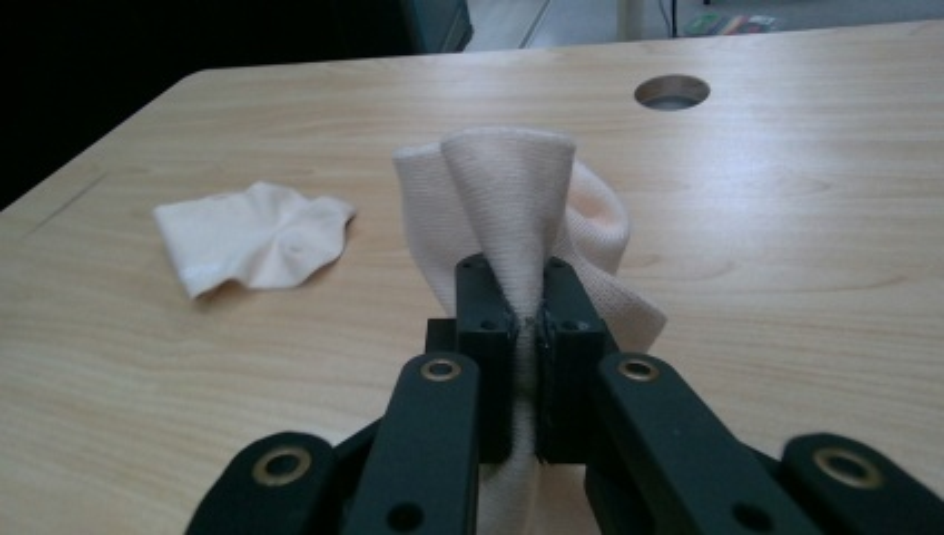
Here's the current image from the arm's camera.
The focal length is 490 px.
The camera is separated from the cloth at x=254, y=237 by three hundred three millimetres.
A grasp on the cloth at x=254, y=237 requires a jaw opening of about one hundred twelve millimetres.
